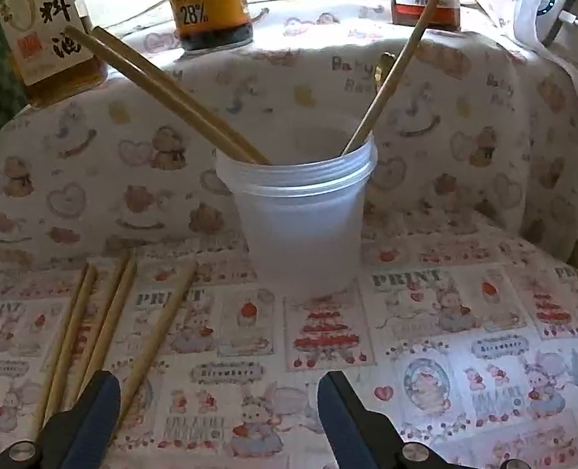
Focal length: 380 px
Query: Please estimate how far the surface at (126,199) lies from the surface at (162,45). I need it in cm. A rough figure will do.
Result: 16 cm.
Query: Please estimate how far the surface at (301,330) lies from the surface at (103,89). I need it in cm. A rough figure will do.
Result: 22 cm.
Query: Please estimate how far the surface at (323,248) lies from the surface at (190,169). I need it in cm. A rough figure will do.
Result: 12 cm.
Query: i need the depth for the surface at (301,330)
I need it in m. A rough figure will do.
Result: 0.23 m.
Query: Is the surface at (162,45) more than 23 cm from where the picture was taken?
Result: Yes.
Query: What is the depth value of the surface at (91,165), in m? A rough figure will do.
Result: 0.26 m.
